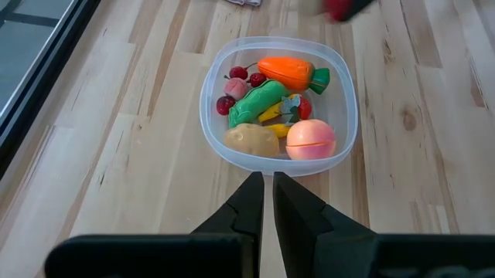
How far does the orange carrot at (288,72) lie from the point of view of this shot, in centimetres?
30.5 centimetres
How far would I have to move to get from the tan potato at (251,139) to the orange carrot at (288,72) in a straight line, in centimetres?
9.9 centimetres
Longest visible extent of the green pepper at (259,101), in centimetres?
8.3 centimetres
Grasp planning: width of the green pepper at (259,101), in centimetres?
2.8 centimetres
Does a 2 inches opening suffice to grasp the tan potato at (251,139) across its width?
yes
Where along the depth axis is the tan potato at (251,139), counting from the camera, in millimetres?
271 millimetres
